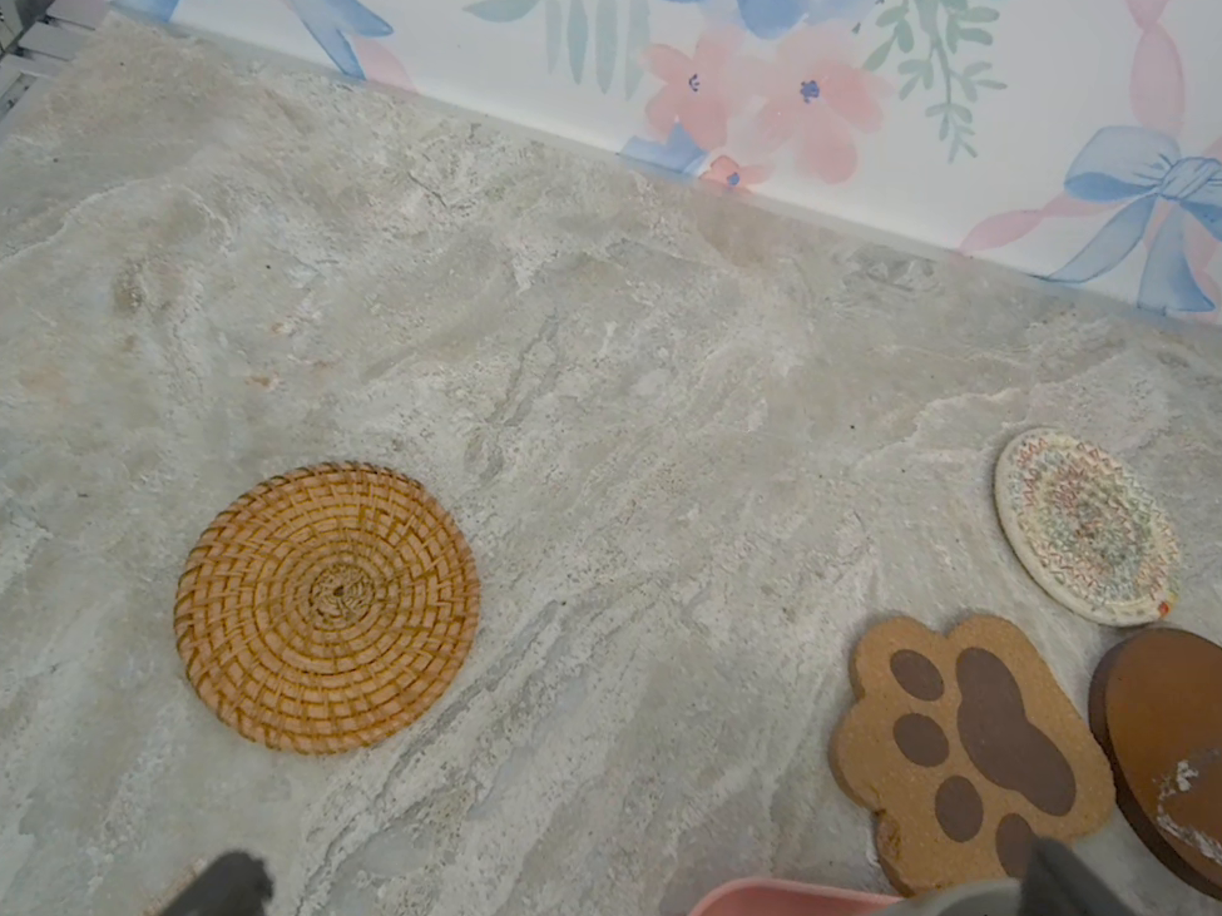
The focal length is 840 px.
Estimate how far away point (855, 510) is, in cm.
39.8
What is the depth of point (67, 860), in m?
0.255
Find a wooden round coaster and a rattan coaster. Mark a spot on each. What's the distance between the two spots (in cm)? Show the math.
Wooden round coaster: pixel (1218, 781), depth ≈ 35.6 cm
Rattan coaster: pixel (325, 614), depth ≈ 30.7 cm
Offset across the image ≈ 36.8 cm
Depth offset = 35.6 − 30.7 = 4.9 cm
Straight-line distance = √(offset across the image² + depth offset²) = √(36.8² + 4.9²) = 37.1 cm
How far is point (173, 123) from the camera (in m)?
0.420
